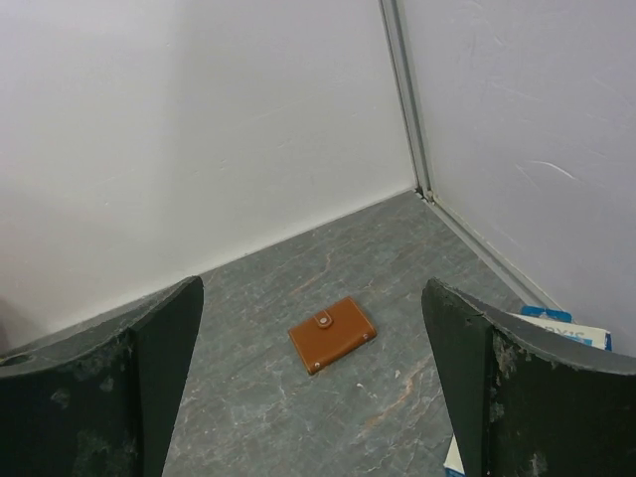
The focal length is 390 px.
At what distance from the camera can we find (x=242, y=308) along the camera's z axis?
2.154ft

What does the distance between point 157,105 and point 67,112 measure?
0.143 m

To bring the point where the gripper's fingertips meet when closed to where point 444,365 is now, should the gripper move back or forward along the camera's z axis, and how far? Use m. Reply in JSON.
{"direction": "back", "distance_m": 0.023}

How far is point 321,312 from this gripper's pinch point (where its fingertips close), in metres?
0.421

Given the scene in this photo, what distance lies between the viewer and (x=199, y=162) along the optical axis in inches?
28.00

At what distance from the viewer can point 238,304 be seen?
26.29 inches

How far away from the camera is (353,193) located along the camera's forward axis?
802mm

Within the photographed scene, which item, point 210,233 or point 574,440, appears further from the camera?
point 210,233

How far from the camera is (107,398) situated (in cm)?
8.2

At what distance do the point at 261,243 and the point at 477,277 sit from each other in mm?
432

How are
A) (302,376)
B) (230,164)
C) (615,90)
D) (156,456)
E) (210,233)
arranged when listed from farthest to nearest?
1. (210,233)
2. (230,164)
3. (302,376)
4. (615,90)
5. (156,456)

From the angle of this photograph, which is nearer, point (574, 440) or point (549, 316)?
point (574, 440)

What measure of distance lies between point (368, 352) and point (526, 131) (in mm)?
324

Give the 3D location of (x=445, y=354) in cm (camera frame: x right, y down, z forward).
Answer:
(4.2, 3.7, 12.5)

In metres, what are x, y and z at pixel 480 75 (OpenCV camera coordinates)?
(0.204, -0.205, 0.479)

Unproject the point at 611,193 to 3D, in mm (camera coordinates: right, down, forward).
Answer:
(266, -42, 347)

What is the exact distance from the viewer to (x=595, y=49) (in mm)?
312

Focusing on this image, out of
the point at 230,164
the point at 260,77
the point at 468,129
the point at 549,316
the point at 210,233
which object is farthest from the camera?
the point at 210,233

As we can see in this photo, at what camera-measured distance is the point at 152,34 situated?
60.1cm

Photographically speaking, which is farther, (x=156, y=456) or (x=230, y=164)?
(x=230, y=164)

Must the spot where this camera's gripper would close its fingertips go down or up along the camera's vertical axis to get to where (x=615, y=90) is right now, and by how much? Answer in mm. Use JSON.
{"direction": "up", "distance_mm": 136}

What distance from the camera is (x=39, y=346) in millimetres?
785

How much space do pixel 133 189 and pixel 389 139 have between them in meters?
0.491

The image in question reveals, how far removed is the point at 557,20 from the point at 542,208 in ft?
0.658

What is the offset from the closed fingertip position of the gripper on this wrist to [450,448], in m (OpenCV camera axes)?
(0.124, 0.171, 0.200)

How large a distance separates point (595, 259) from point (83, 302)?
2.888 ft

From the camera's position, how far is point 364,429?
0.426m
